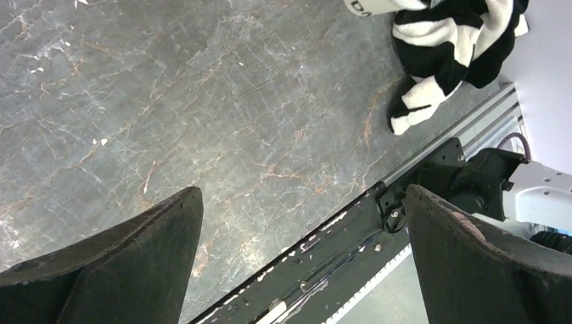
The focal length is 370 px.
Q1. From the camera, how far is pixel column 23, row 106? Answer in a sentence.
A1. The camera is separated from pixel column 23, row 106 by 12.6in.

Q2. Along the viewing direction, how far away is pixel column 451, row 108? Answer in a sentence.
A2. The estimated depth of pixel column 451, row 108 from the camera is 23.4in.

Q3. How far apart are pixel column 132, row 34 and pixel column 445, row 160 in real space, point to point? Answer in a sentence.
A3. The straight-line distance between pixel column 132, row 34 and pixel column 445, row 160 is 18.9in.

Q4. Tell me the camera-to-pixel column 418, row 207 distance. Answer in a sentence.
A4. Pixel column 418, row 207 is at a depth of 5.1in.

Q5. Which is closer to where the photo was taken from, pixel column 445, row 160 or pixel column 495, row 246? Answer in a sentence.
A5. Between pixel column 495, row 246 and pixel column 445, row 160, the nearer to the camera turns out to be pixel column 495, row 246.

